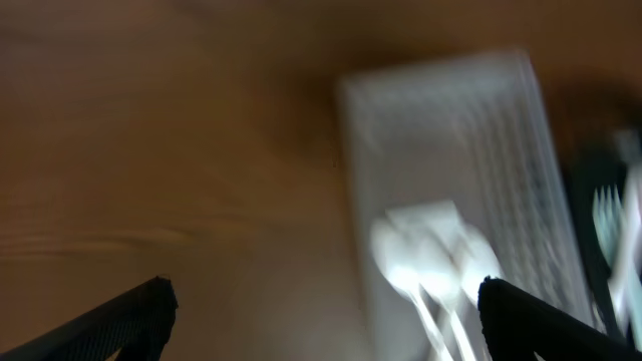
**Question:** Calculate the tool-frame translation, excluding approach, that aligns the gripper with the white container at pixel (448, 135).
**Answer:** 11.6 centimeters to the right, 2.3 centimeters down

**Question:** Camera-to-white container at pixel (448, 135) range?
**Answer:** about 30.2 centimeters

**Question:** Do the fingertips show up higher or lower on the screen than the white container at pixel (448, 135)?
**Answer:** lower

